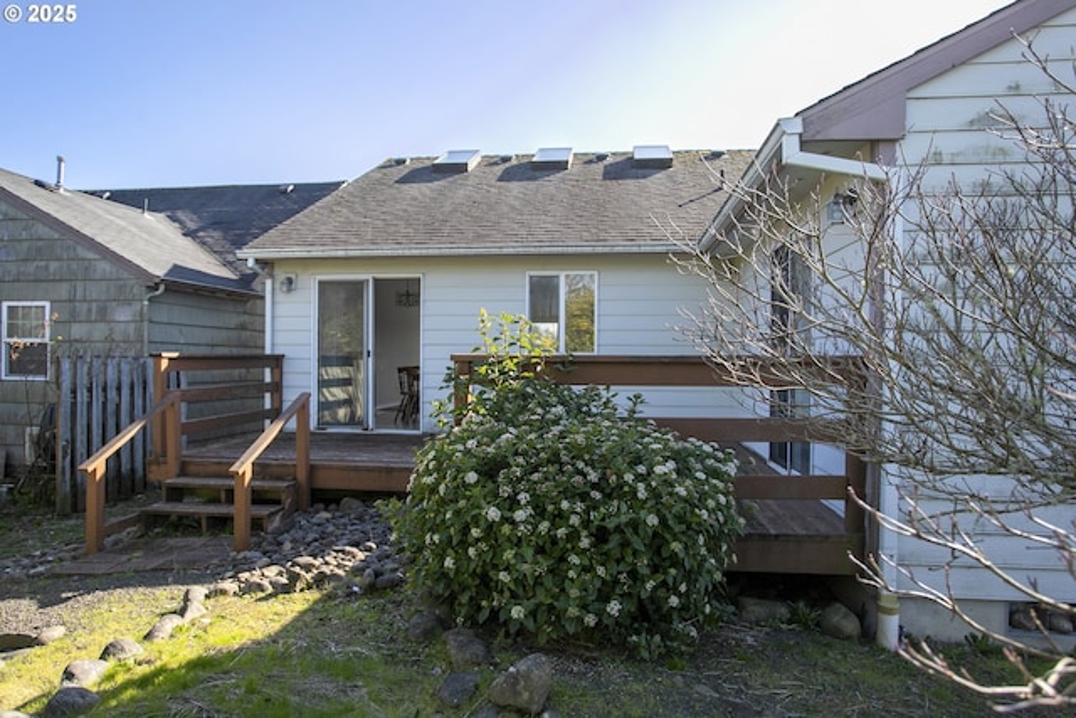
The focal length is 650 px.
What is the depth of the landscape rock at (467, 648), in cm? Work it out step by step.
Endpoints: (445, 648), (488, 648)
Real span ≈ 21.0 cm
Span in pixels = 488 - 445 = 43 px
Depth = focal length * real span / span in pixels = 650 * 21.0 / 43 = 317.4 cm
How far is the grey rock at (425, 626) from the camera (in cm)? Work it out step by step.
Endpoints: (407, 627), (443, 626)
Real span ≈ 19.3 cm
Span in pixels = sqrt((443 - 407)^2 + (627 - 626)^2) = 36 px
Depth = focal length * real span / span in pixels = 650 * 19.3 / 36 = 348.5 cm
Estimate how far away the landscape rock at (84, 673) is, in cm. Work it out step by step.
Endpoints: (61, 674), (105, 672)
Real span ≈ 21.5 cm
Span in pixels = sqrt((105 - 61)^2 + (674 - 672)^2) = 44 px
Depth = focal length * real span / span in pixels = 650 * 21.5 / 44 = 317.6 cm
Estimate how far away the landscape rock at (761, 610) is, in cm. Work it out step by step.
Endpoints: (738, 608), (790, 615)
Real span ≈ 32.7 cm
Span in pixels = sqrt((790 - 738)^2 + (615 - 608)^2) = 52 px
Depth = focal length * real span / span in pixels = 650 * 32.7 / 52 = 408.8 cm
